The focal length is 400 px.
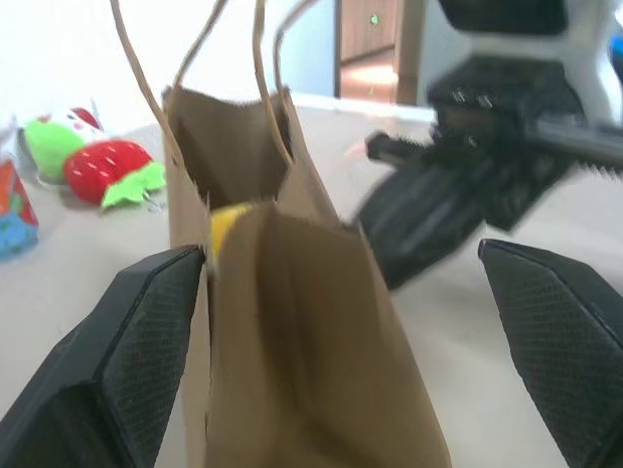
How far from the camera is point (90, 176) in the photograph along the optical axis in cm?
38.4

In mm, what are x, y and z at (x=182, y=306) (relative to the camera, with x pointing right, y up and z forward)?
(-28, -16, 85)

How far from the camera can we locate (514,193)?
146 mm

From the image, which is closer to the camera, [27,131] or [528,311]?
[528,311]

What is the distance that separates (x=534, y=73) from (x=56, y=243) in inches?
14.82

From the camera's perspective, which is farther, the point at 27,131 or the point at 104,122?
the point at 104,122

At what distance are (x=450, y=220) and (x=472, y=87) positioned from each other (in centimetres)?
5.3

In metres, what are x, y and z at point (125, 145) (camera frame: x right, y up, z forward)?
(-0.199, 0.095, 0.421)

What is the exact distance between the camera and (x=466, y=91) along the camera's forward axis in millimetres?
147

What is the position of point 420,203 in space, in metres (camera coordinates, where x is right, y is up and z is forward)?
(0.037, 0.010, 0.137)

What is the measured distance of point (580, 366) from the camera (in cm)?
6.6

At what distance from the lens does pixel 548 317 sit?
7.5 cm

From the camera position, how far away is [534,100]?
0.136 meters

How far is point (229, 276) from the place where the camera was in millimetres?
104

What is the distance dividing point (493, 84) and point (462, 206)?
47 millimetres

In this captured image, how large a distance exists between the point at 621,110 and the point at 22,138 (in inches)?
21.26

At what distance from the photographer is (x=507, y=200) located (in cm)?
14.6

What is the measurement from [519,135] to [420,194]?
41mm

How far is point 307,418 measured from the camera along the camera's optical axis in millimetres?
145

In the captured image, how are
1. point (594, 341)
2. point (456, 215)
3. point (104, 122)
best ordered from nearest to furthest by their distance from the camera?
point (594, 341) < point (456, 215) < point (104, 122)

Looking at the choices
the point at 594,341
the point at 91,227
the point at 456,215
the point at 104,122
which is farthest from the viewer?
the point at 104,122

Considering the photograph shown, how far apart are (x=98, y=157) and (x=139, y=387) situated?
39.1cm

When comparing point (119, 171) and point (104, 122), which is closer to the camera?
point (119, 171)
